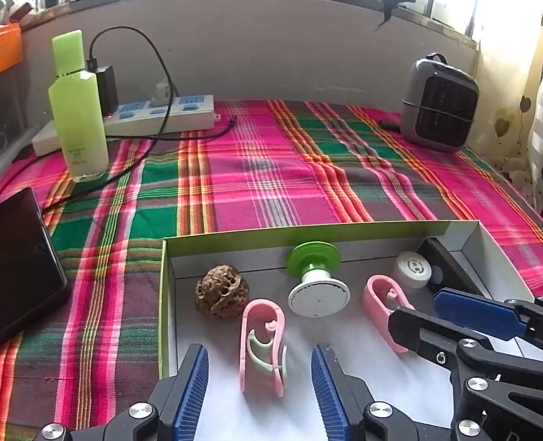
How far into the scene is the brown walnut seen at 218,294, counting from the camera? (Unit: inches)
5.9
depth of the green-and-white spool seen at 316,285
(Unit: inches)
5.9
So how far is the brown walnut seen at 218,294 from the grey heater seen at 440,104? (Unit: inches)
15.8
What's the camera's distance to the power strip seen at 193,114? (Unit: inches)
13.9
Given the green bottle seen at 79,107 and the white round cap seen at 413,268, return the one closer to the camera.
white round cap
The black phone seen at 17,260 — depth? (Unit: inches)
6.8
